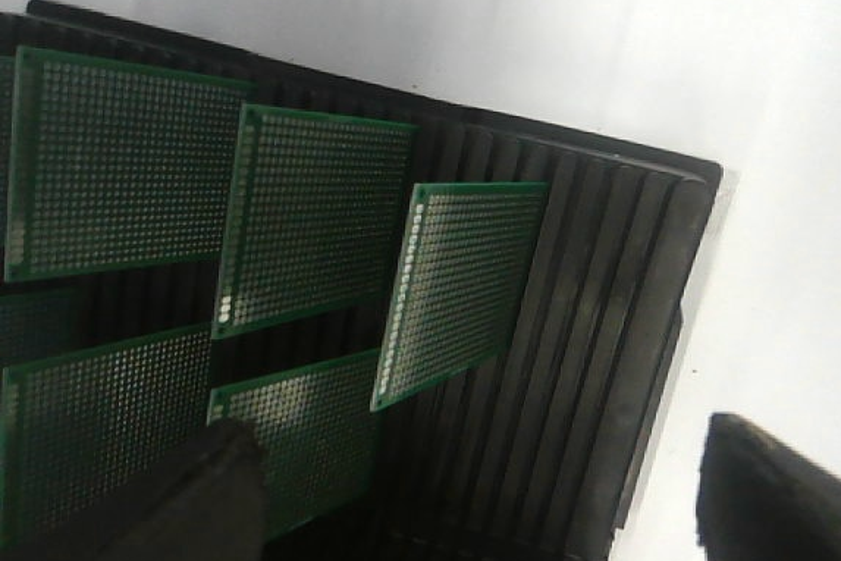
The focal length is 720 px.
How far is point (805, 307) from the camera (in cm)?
26.3
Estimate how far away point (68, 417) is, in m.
0.215
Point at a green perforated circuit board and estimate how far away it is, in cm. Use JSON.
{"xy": [317, 185], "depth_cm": 20.1}
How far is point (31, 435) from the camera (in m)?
0.208
